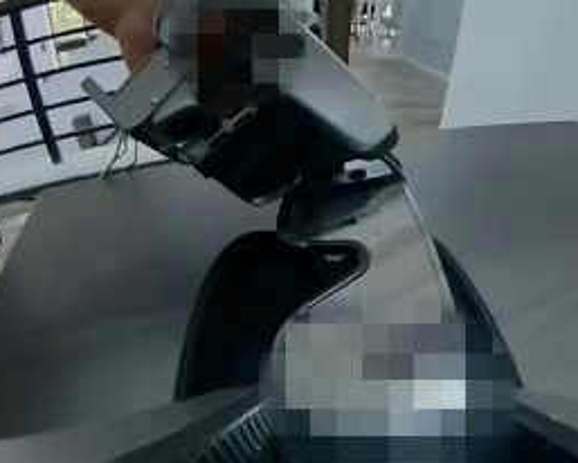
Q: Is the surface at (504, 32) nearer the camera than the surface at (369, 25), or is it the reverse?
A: The surface at (504, 32) is nearer the lens.
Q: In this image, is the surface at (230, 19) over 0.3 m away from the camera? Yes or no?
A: No.
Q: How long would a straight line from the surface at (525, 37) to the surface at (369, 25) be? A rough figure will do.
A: My estimate is 4.46 m.
